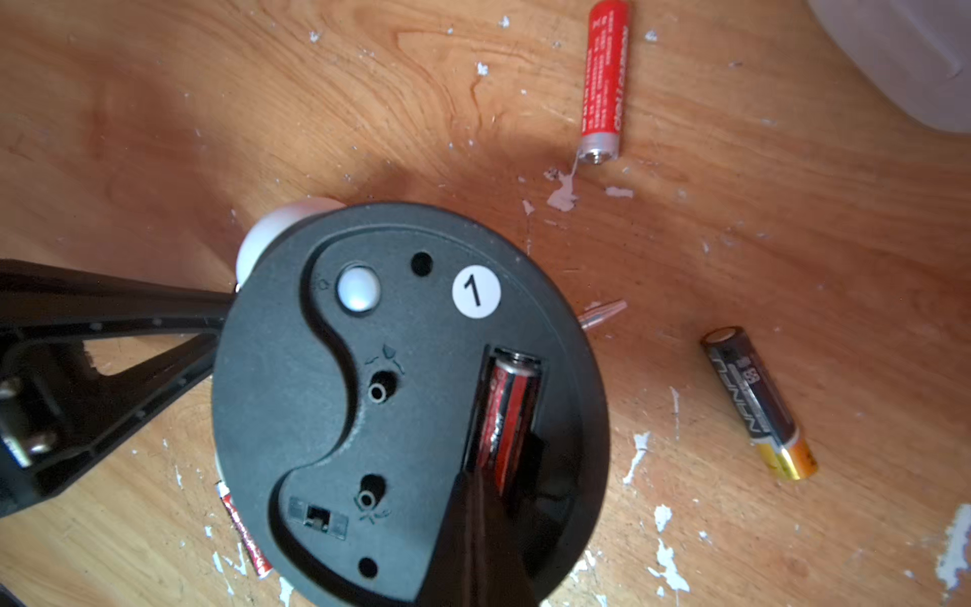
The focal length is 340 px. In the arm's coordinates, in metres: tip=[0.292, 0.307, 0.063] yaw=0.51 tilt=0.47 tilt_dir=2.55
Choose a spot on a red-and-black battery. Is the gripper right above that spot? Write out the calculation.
Red-and-black battery: at (507, 410)
Spot straight below the gripper: (503, 418)
Gap right in the picture ≈ 0.008 m
Gap up in the picture ≈ 0.023 m
Picture right, in the arm's axes = (cos(yaw), sin(yaw)) = (cos(0.51), sin(0.51)) = (0.873, 0.488)
Picture up, in the arm's axes = (-sin(yaw), cos(yaw)) = (-0.488, 0.873)
Move = gap right × picture right + gap up × picture up = 0.008 × (0.873, 0.488) + 0.023 × (-0.488, 0.873) = (-0.004, 0.024) m
New position = tip + move = (0.292, 0.307) + (-0.004, 0.024) = (0.288, 0.331) m
Length of the move = √((-0.004)² + 0.024²) = 0.024 m
Lined up (within 0.02 m)? 0.024 ≥ 0.02, so no
